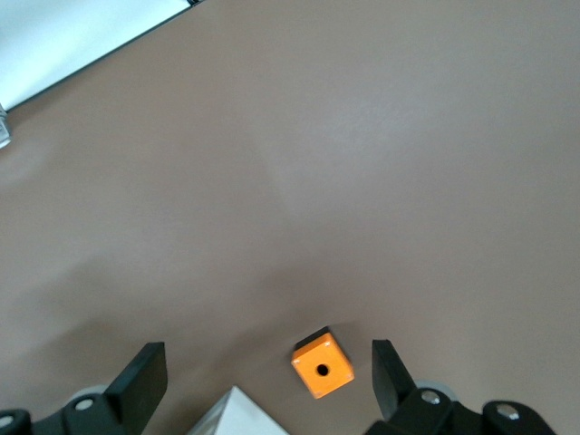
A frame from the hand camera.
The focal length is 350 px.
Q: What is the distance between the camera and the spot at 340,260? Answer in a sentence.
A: The spot at 340,260 sits about 61.2 cm away.
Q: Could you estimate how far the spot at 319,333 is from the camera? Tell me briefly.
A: Somewhere near 62.6 cm.
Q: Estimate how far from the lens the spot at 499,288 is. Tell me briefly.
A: 59.2 cm.
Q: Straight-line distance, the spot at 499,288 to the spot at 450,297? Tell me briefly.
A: Straight line: 8.2 cm.
